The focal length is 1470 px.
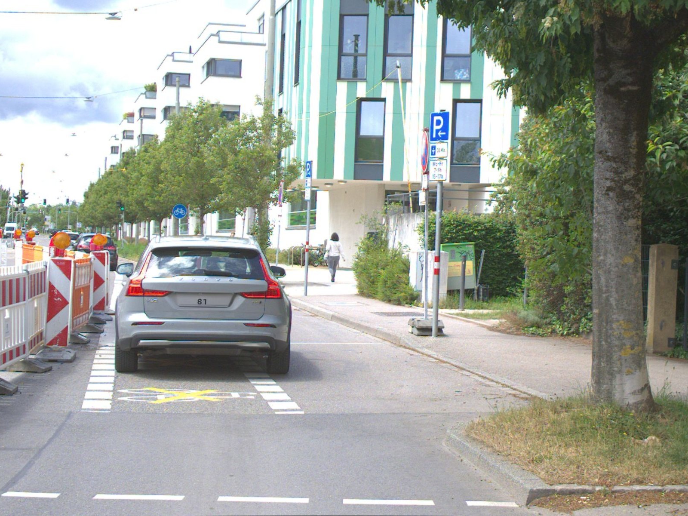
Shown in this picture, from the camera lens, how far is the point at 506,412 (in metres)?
12.9

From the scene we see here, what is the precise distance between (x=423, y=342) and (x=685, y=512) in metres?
12.4

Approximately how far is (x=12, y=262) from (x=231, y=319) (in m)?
32.1

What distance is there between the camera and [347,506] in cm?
831

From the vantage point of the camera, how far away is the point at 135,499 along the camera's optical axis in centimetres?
841

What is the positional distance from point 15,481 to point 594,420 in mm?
4024

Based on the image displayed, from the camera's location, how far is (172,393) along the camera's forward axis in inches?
548

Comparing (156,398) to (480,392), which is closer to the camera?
(156,398)

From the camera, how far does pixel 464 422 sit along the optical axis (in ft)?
40.0

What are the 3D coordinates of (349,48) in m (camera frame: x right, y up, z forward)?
(0.23, 8.24, 58.24)

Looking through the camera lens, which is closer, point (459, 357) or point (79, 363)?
point (79, 363)

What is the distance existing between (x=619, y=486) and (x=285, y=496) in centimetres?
193

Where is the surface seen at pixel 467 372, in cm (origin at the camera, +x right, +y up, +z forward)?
(138, -128, 1659)

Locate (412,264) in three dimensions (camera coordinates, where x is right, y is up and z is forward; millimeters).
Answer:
(1513, -146, 32638)

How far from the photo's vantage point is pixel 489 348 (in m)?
20.0

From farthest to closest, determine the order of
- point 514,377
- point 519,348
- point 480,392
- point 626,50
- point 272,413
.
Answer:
point 519,348 → point 514,377 → point 480,392 → point 272,413 → point 626,50

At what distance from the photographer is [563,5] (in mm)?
8358

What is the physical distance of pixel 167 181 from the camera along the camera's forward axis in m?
71.6

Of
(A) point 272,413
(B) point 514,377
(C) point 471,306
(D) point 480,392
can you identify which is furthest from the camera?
(C) point 471,306

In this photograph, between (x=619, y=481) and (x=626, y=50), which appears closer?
(x=619, y=481)

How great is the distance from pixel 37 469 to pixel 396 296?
24.2 m

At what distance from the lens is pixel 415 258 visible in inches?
1284

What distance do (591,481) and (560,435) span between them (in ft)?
5.25
